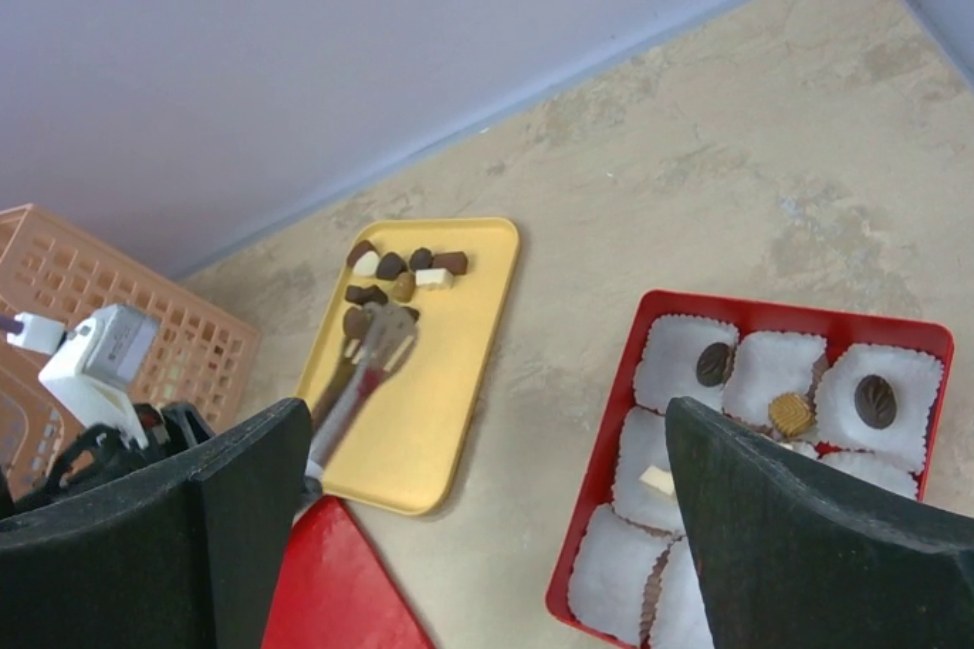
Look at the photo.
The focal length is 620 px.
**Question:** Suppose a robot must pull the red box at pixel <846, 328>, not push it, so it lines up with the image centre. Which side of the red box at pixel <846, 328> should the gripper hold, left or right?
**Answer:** Left.

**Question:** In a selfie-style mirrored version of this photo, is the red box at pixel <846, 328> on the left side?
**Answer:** Yes.

